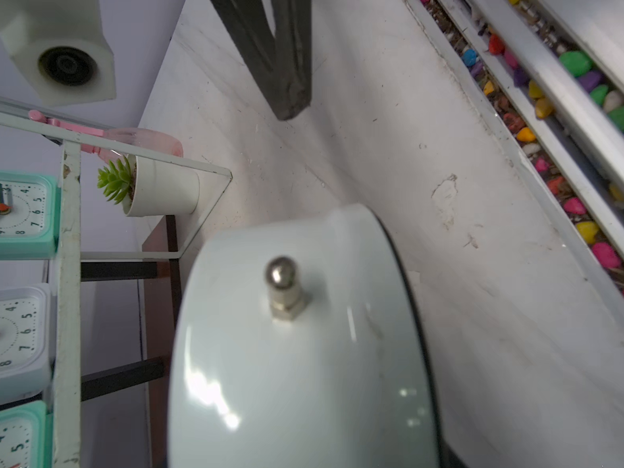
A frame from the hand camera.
**distance from camera to the shelf near (68, 245)?**
Approximately 0.201 m.

**Need the farther of the point at (327, 138) and the point at (507, 200) from the camera.**
The point at (327, 138) is the farther one.

**Give me the depth of the point at (48, 35).**
0.113 m, roughly.

**Please report the distance between the lens and the point at (132, 295).**
Approximately 0.623 m.

